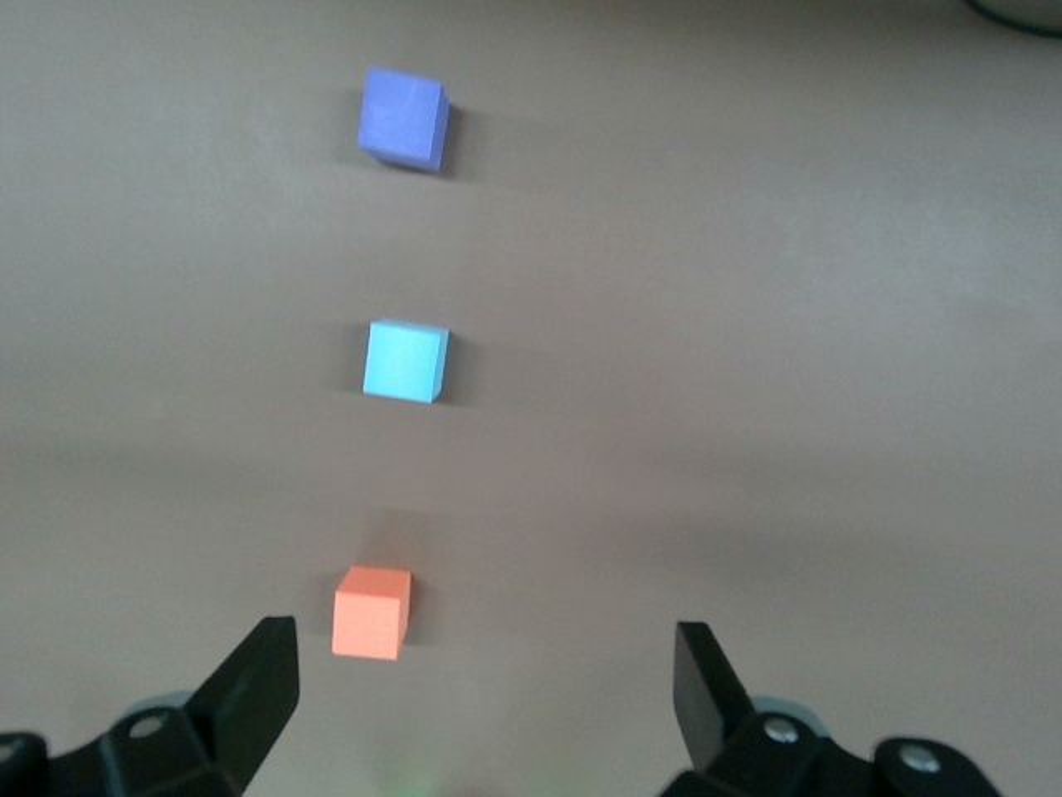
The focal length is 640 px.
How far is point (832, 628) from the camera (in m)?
0.68
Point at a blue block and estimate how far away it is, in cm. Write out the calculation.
Location: (407, 352)
Opposite edges: (400, 399), (410, 323)
Span in the image = √((410 - 400)² + (399 - 323)²) = 77 px
Actual span ≈ 6.5 cm
Distance = focal length · actual span / span in the image = 640 · 6.5 / 77 = 54.0 cm
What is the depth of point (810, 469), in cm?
64.2
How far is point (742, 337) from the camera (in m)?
0.62
